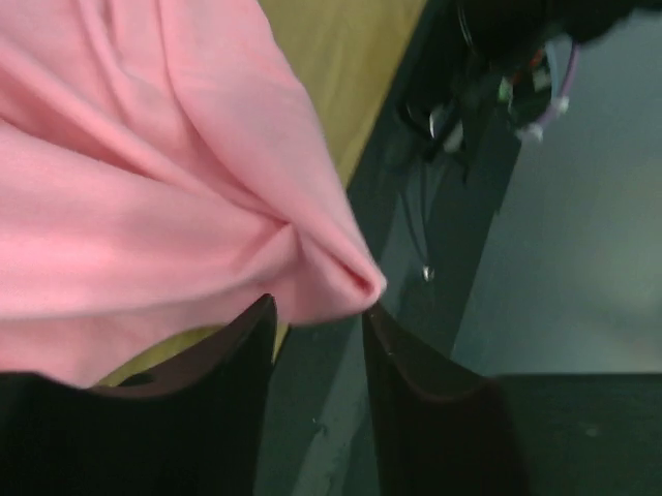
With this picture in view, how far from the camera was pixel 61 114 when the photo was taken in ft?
0.52

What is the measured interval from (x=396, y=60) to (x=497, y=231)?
0.15 m

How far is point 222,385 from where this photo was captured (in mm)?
79

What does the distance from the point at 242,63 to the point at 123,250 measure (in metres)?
0.10

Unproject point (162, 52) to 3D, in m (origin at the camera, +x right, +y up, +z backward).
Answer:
(-0.078, 0.092, -0.182)

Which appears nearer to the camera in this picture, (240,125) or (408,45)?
(240,125)

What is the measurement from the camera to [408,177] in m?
0.26

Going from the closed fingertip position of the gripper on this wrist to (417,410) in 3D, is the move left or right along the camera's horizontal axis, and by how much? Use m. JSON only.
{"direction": "right", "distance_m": 0.016}

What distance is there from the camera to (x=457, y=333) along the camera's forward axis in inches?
11.40

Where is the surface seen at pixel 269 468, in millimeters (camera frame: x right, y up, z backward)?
(-35, -116, -217)

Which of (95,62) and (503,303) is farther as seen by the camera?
(503,303)

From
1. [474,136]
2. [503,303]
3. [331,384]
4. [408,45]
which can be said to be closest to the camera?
[331,384]

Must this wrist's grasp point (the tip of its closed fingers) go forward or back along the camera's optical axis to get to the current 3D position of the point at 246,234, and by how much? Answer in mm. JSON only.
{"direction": "forward", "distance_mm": 30}

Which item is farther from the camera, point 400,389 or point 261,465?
point 261,465

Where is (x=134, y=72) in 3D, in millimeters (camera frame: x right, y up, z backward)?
(-88, 80, -177)

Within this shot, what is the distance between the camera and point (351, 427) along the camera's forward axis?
0.801 ft

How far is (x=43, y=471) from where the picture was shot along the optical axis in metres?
0.04

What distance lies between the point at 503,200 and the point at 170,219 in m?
0.25

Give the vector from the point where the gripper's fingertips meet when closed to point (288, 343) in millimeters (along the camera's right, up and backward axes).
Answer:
(-19, -33, -71)

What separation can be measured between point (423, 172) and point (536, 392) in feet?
0.81

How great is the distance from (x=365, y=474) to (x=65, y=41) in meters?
0.27

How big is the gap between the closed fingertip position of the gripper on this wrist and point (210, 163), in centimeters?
8.6

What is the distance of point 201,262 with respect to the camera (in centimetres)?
17.3

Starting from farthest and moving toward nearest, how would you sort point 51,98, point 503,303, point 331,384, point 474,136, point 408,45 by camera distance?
point 503,303, point 474,136, point 408,45, point 331,384, point 51,98

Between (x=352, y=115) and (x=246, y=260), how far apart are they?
0.12 m

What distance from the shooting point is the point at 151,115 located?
0.581 ft

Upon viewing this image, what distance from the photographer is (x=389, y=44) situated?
25.1cm
